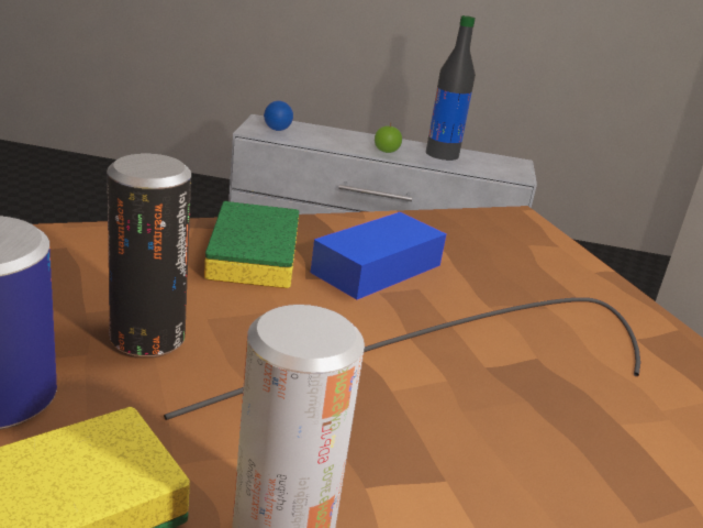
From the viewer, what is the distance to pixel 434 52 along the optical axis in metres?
2.825

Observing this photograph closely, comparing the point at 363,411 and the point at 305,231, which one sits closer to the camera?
the point at 363,411

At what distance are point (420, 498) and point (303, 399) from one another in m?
0.156

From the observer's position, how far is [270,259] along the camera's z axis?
649 millimetres

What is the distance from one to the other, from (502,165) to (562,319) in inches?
44.79

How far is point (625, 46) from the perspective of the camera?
2725 millimetres

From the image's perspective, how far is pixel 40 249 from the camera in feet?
1.455

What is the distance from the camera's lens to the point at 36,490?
389mm

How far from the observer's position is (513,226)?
845 mm

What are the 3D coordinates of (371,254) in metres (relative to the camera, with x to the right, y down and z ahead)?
(0.017, -0.008, 0.666)

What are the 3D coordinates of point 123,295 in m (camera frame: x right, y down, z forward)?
(-0.152, 0.021, 0.524)

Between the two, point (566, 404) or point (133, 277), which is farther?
point (566, 404)

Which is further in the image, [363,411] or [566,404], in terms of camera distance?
[566,404]

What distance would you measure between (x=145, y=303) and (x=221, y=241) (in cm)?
15.2

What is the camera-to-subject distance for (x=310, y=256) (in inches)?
28.34

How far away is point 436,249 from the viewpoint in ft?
2.365

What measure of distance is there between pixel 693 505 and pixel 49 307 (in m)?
0.406
